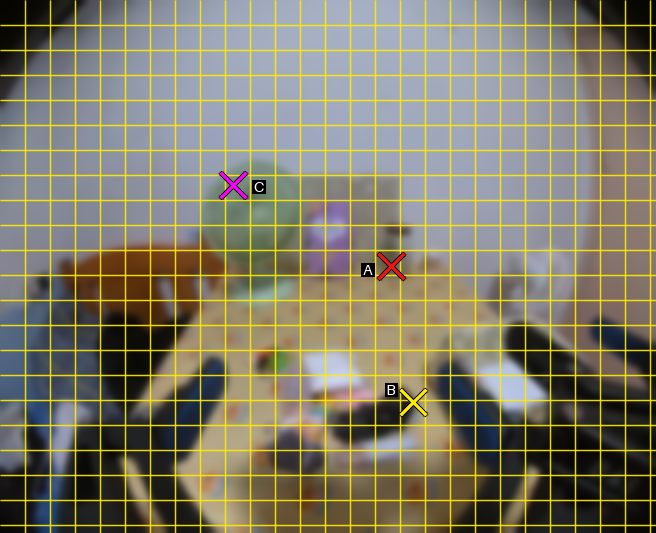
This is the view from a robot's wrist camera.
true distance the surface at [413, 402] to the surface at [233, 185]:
18 inches.
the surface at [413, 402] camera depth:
11 inches.
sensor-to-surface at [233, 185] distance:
17 inches.
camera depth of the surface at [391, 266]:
28 inches.
